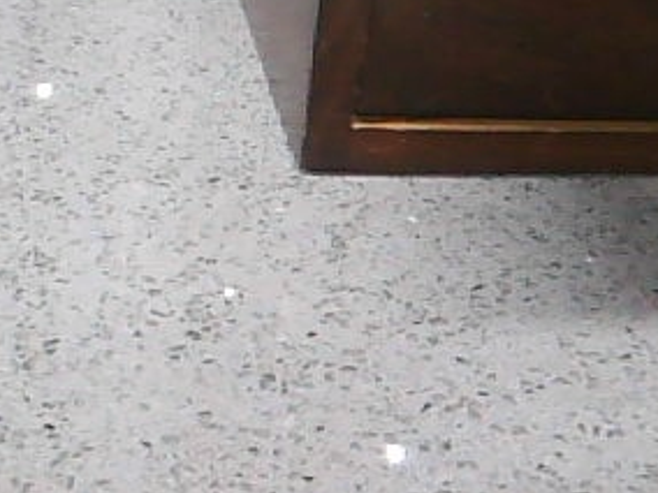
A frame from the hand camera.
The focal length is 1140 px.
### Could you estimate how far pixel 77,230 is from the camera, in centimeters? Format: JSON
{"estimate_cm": 24.9}

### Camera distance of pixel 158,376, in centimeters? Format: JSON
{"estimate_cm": 21.1}

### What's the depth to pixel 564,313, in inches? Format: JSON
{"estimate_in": 9.6}

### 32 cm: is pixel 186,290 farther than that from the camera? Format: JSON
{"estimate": false}

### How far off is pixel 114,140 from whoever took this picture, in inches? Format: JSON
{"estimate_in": 11.3}

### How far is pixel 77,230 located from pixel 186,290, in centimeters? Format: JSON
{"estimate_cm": 3.2}

